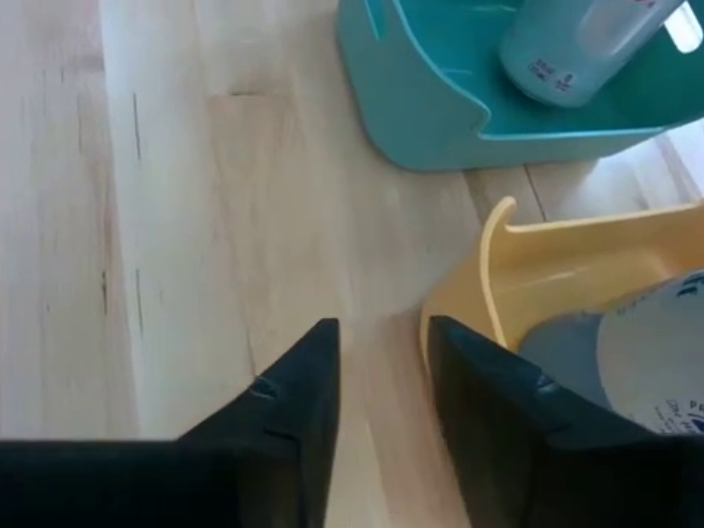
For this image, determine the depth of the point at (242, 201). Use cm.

22 cm.

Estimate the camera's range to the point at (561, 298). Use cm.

25 cm.

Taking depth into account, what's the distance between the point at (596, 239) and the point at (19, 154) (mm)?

266 mm.

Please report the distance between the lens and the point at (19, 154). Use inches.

8 in.

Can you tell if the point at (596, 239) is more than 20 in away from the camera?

No.

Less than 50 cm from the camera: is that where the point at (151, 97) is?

Yes.

